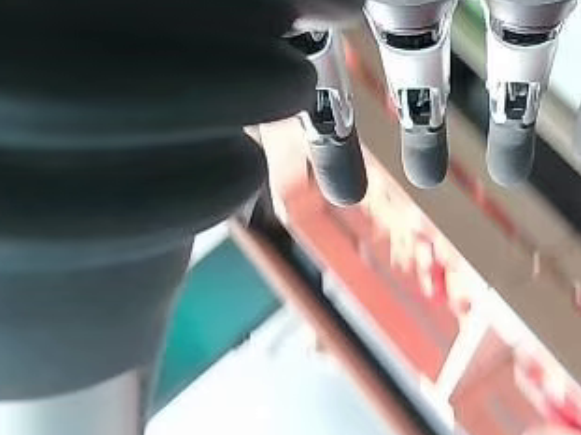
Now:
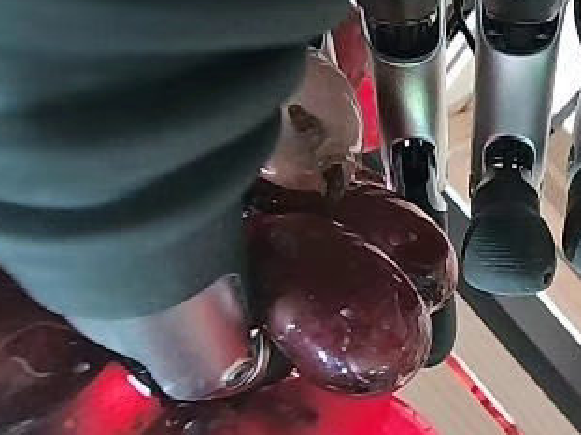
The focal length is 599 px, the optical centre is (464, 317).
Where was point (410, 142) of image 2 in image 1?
moved
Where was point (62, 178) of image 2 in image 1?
moved
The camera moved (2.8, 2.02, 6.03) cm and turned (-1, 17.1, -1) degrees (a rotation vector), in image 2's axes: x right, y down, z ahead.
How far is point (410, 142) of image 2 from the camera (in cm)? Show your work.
In image 1: it moved, so can't triangulate
Depth ≈ 14.0 cm
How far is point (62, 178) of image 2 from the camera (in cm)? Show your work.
In image 1: it moved, so can't triangulate
Depth ≈ 6.5 cm
